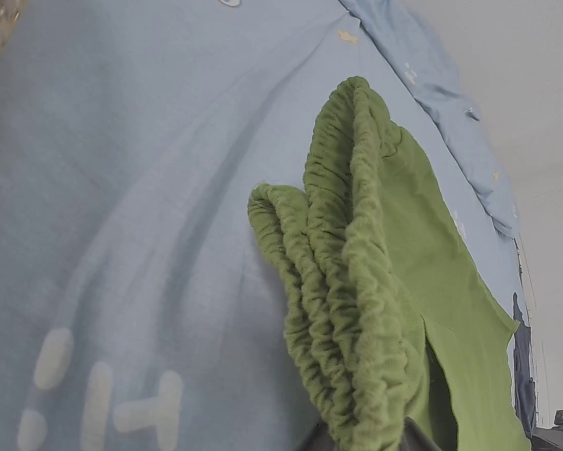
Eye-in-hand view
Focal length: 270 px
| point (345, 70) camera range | 25.8 centimeters |
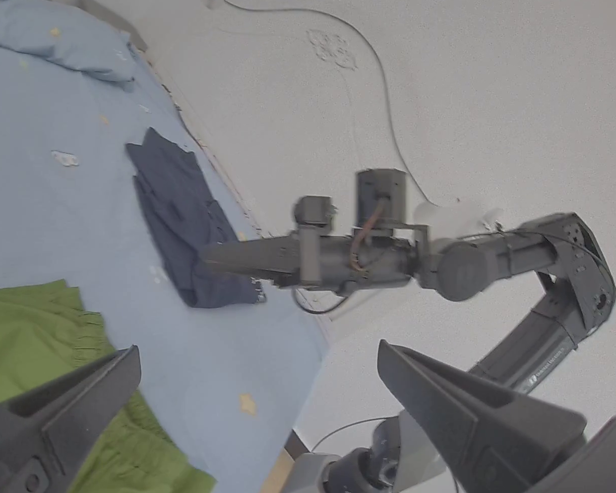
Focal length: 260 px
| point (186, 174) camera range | 59.8 centimeters |
